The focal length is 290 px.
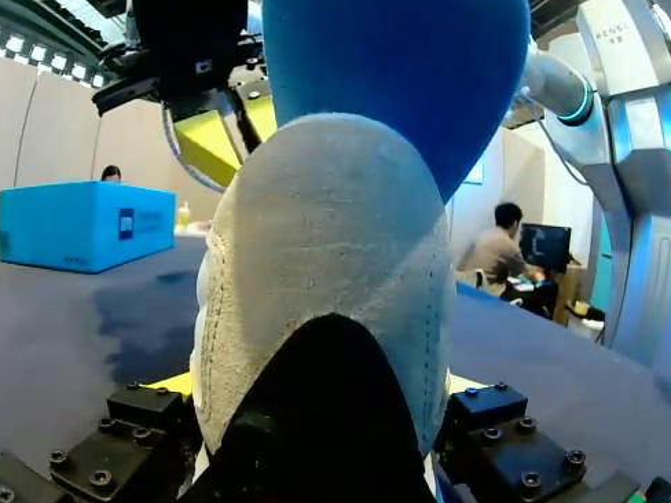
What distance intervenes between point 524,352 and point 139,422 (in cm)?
28.9

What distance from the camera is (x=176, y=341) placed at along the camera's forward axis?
0.633 ft

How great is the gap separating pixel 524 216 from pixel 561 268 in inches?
28.95

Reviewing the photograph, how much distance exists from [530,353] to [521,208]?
273.8cm

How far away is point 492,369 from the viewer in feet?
0.629

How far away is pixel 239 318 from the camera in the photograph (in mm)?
67

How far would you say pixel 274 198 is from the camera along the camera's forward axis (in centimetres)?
7.0

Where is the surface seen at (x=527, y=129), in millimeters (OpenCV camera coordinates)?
(2442, -1544, 2860)

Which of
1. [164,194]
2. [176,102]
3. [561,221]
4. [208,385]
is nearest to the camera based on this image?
[208,385]

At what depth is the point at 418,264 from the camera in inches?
2.77

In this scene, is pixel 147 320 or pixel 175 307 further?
pixel 175 307

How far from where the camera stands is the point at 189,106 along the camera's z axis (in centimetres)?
13.7

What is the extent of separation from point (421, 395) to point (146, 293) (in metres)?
0.331

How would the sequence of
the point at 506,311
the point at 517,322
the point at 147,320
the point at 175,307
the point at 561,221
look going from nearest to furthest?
the point at 147,320 → the point at 175,307 → the point at 517,322 → the point at 506,311 → the point at 561,221

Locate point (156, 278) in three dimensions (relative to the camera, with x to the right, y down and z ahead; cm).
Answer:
(-25.8, 3.8, 36.2)

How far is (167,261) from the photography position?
483 mm

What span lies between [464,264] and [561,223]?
1.532 m

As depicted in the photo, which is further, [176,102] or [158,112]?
[158,112]

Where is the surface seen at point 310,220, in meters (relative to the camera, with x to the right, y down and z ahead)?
(-0.006, -0.007, 0.068)

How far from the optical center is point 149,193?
1.644 feet

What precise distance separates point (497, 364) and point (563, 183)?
124.18 inches

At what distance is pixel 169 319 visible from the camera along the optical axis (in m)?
0.230

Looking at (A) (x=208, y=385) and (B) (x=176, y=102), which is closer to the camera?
(A) (x=208, y=385)
